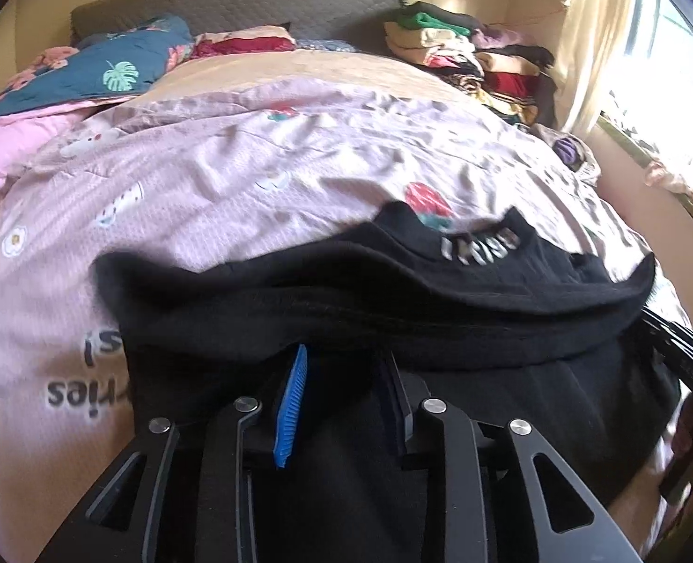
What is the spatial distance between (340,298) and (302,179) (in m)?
0.146

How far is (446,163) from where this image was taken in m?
0.331

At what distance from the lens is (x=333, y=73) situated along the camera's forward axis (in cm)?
68.8

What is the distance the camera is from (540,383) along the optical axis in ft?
0.485

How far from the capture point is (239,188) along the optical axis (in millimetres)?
222

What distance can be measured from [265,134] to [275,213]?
6.13 inches

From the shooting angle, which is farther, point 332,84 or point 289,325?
point 332,84

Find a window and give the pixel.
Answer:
[667,77]

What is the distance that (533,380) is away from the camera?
0.486ft

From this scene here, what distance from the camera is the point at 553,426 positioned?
12.9cm

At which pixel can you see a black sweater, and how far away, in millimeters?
(386,311), 142 millimeters

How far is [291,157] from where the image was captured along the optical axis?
0.271m

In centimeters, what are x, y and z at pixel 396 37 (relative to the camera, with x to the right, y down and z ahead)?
(30.1, -139.4, 119.3)

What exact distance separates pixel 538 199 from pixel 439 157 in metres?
0.155

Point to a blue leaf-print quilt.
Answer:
(105, 72)

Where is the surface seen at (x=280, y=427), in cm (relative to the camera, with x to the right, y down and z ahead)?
(-1.8, 4.0, 7.1)

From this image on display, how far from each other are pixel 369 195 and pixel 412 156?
0.419ft

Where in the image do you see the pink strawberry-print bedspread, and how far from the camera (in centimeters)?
[198, 185], 21.8 centimeters

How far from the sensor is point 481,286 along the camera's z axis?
7.05 inches

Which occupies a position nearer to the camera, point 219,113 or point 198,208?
point 198,208

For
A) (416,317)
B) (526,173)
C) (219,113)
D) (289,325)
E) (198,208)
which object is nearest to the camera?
(289,325)
